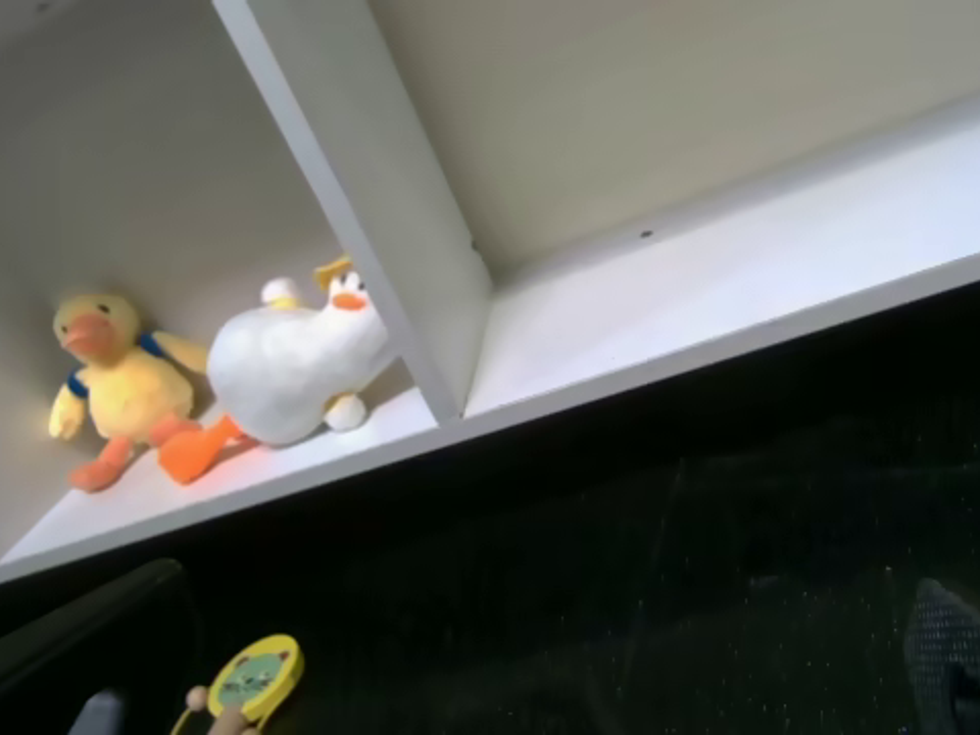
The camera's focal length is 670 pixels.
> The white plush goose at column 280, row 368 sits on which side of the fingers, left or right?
Left.
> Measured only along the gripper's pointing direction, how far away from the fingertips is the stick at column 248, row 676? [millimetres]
Approximately 155 millimetres.
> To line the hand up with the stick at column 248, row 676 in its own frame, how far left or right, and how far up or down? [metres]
Left by 0.14 metres; down by 0.23 metres.
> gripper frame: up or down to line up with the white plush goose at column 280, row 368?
Down.
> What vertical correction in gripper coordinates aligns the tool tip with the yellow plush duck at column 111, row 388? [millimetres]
Down by 145 millimetres.
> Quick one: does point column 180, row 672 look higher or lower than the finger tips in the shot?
Lower.
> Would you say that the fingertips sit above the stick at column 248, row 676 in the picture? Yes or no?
Yes.
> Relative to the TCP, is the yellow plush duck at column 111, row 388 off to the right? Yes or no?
No.
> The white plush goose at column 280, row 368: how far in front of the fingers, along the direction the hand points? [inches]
Approximately 9 inches.
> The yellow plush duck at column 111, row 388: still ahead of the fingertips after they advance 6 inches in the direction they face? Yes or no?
Yes.
